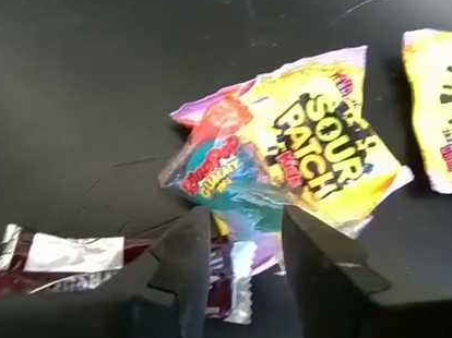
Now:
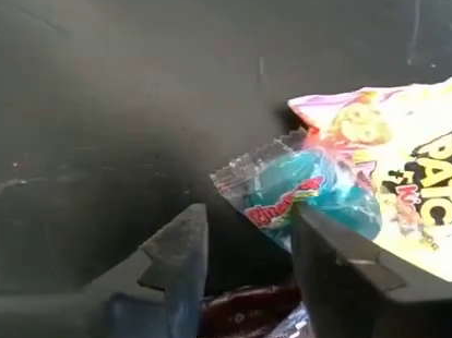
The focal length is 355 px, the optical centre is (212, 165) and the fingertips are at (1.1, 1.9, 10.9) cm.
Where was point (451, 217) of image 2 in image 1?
[323, 167]
